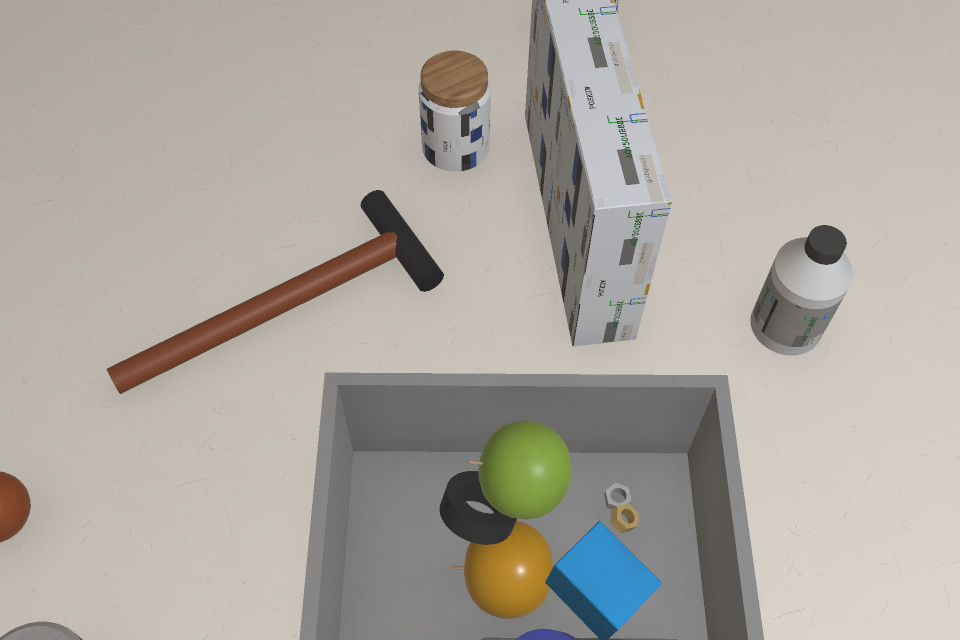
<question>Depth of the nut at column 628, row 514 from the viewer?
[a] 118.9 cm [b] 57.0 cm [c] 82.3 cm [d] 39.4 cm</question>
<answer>c</answer>
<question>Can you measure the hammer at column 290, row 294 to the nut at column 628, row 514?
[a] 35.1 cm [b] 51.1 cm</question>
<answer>a</answer>
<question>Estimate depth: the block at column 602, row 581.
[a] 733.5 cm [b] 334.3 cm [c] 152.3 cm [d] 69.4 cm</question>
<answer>d</answer>
